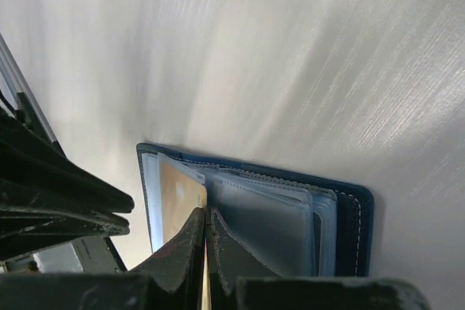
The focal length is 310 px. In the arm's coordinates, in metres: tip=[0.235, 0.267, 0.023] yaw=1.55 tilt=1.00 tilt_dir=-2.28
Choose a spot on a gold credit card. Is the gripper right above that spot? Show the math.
Gold credit card: pixel (183, 194)
Spot straight below the gripper: (224, 207)
Offset right in the picture ≈ -0.027 m
Offset up in the picture ≈ -0.001 m
Picture right, in the arm's axes = (cos(yaw), sin(yaw)) = (cos(1.55), sin(1.55)) = (0.021, 1.000)
Picture up, in the arm's axes = (-sin(yaw), cos(yaw)) = (-1.000, 0.021)
Move = offset right × picture right + offset up × picture up = -0.027 × (0.021, 1.000) + (-0.001) × (-1.000, 0.021) = (0.000, -0.027) m
Target = tip + move = (0.235, 0.267) + (0.000, -0.027) = (0.235, 0.240) m
Distance to move = √(0.000² + (-0.027)²) = 0.027 m
Lined up (within 0.02 m)? 0.027 ≥ 0.02, so no
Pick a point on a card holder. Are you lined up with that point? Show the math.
Card holder: pixel (353, 200)
Spot straight below the gripper: (224, 207)
Offset right in the picture ≈ 0.064 m
Offset up in the picture ≈ 0.025 m
Picture right, in the arm's axes = (cos(yaw), sin(yaw)) = (cos(1.55), sin(1.55)) = (0.021, 1.000)
Picture up, in the arm's axes = (-sin(yaw), cos(yaw)) = (-1.000, 0.021)
Move = offset right × picture right + offset up × picture up = 0.064 × (0.021, 1.000) + 0.025 × (-1.000, 0.021) = (-0.024, 0.065) m
Target = tip + move = (0.235, 0.267) + (-0.024, 0.065) = (0.211, 0.332) m
Distance to move = √((-0.024)² + 0.065²) = 0.069 m
Lined up (within 0.02 m)? 0.069 ≥ 0.02, so no
